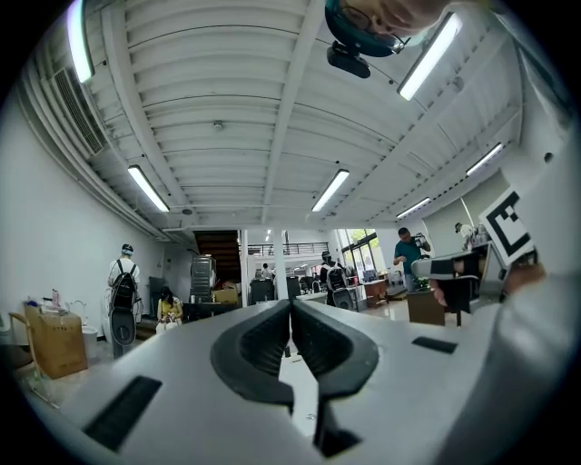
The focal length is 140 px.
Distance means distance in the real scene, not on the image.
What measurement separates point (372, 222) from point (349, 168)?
3363mm

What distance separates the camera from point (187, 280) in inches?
155.53

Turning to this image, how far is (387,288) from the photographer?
4.932m

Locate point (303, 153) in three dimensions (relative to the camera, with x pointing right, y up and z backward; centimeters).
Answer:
(22.4, 121.6, -191.0)

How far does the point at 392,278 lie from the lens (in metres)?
5.210

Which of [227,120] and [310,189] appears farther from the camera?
[310,189]

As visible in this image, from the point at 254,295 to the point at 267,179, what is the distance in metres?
2.773

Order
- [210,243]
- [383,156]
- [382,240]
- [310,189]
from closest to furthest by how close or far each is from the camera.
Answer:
[383,156] < [310,189] < [210,243] < [382,240]

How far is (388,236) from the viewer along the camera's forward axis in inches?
212.23

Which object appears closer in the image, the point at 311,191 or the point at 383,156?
the point at 383,156

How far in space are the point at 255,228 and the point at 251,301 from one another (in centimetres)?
193.3

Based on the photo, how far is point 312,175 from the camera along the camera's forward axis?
7.888 feet

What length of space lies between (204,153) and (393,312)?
5049 mm

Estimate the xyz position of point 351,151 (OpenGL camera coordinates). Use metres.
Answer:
(1.003, 1.309, -1.897)

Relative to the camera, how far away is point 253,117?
132.2cm

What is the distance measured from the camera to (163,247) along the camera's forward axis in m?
3.737

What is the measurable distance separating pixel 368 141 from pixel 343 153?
0.435m

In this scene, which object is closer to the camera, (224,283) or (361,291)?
(224,283)

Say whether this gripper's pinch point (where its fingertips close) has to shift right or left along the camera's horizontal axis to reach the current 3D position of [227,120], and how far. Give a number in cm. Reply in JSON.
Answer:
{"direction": "left", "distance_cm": 74.0}

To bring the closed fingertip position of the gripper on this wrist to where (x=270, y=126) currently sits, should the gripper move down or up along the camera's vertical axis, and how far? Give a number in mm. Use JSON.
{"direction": "up", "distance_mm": 1392}

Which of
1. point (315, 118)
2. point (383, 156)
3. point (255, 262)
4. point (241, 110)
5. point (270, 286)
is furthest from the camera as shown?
point (255, 262)

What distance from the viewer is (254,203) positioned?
3.045m

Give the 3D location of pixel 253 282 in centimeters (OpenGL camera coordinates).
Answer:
(-91.4, -129.9, -340.8)

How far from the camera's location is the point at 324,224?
4347 millimetres

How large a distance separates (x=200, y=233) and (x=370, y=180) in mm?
4617

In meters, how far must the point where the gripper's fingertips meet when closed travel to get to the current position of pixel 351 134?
2.279

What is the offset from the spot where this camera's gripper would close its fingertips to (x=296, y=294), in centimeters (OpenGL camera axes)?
(19.3, -160.3, -339.7)
